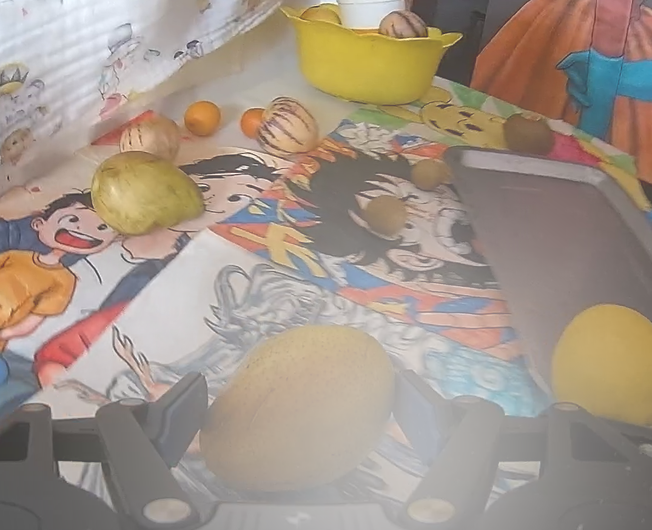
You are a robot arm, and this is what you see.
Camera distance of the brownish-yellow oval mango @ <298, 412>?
12.4 centimeters
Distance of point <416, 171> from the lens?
36.1 centimeters
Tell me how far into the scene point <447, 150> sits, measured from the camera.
41.1 centimeters
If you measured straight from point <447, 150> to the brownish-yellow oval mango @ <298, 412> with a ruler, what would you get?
34.7 centimeters
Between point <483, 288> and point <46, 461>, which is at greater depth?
point <483, 288>
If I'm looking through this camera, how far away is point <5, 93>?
19.8 centimeters
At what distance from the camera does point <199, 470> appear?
15.6 centimeters
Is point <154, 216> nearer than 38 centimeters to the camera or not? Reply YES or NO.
YES
